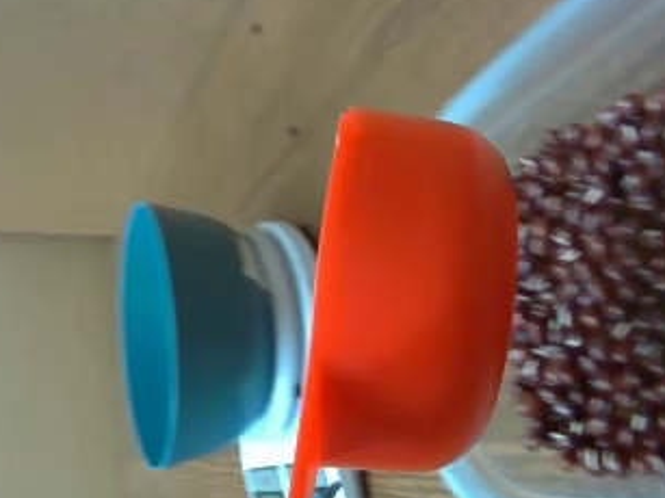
Query: At what distance from the camera does pixel x=44, y=475 appear? [cm] Number only.
Result: 107
Query: Are the camera and pixel x=144, y=332 separated by more than 40 cm? (yes/no)
Result: yes
Query: Could you work out the distance between pixel x=57, y=178 and pixel x=144, y=332? [cm] Number only.
Result: 47
Query: Which one is more in the foreground, pixel x=79, y=349 or pixel x=57, y=178?
Result: pixel x=57, y=178
